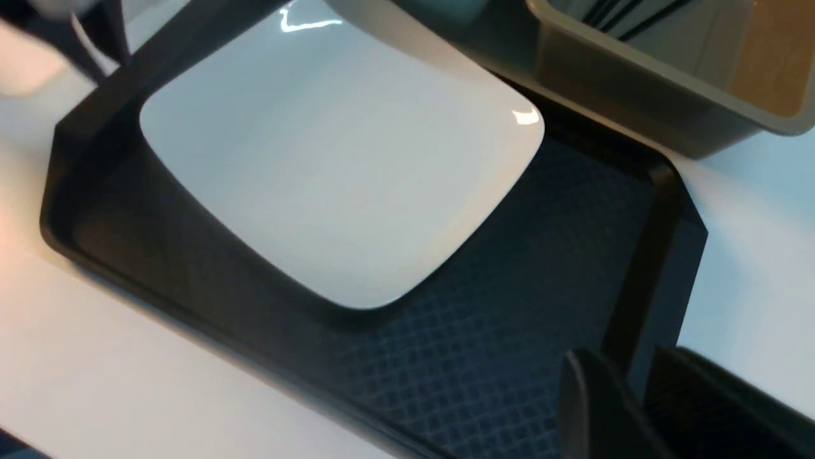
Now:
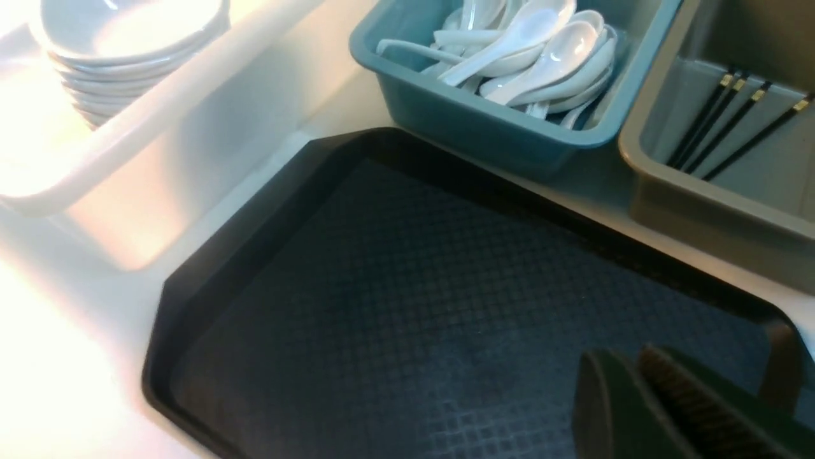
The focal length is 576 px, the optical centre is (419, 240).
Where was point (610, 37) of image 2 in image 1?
out of view
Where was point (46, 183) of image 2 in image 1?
out of view
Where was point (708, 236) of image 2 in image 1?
[605, 95]
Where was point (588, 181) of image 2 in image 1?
[501, 42]
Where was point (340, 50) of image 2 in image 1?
out of view
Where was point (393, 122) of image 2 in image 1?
out of view
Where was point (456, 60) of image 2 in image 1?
out of view
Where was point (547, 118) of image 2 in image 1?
out of view
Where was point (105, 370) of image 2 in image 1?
out of view
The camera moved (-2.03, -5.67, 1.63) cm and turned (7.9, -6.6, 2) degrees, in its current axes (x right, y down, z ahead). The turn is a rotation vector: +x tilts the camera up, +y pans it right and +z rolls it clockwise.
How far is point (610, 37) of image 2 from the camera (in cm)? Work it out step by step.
In image 1: out of view, so can't triangulate
Estimated depth ≈ 54.4 cm
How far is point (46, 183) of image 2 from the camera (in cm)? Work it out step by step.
In image 1: out of view, so can't triangulate
Estimated depth ≈ 33.1 cm
